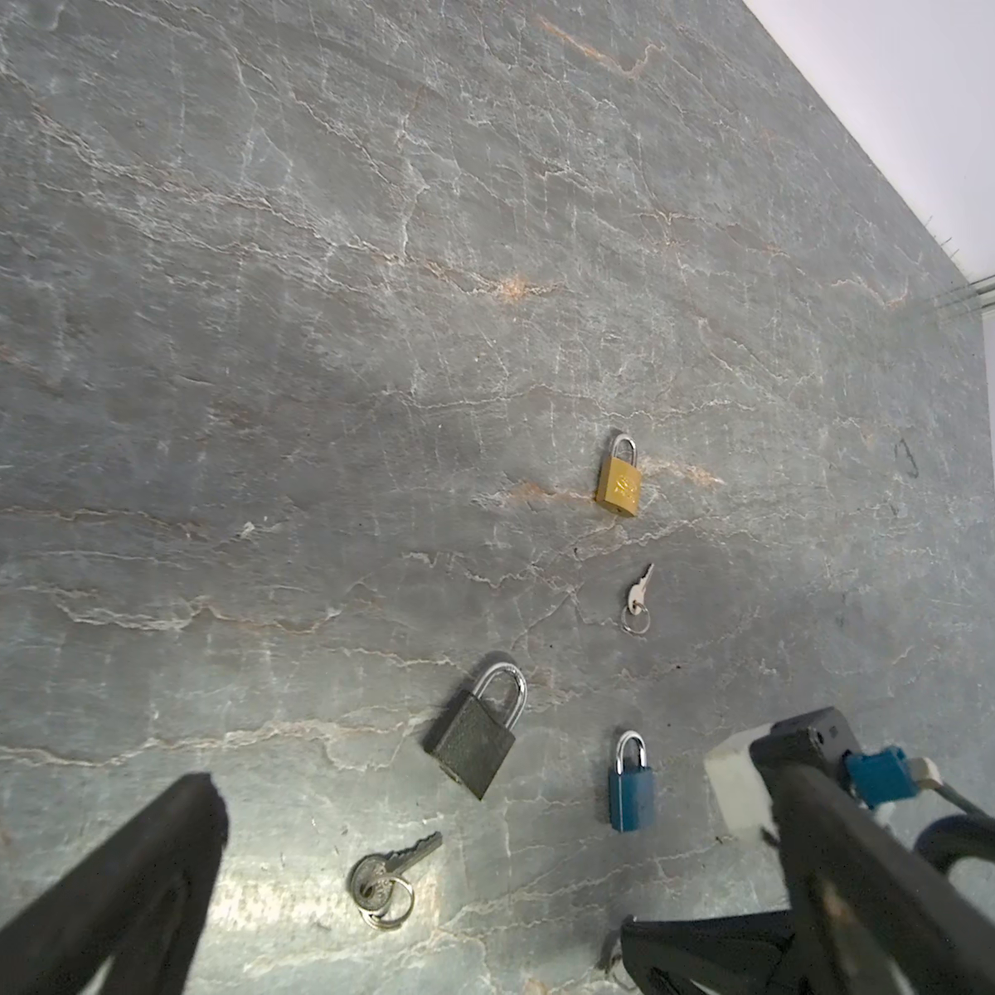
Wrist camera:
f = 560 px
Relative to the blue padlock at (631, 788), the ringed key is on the left in the image.
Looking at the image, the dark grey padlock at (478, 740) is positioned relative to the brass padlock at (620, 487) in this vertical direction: down.
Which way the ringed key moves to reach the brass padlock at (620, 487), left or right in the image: right.
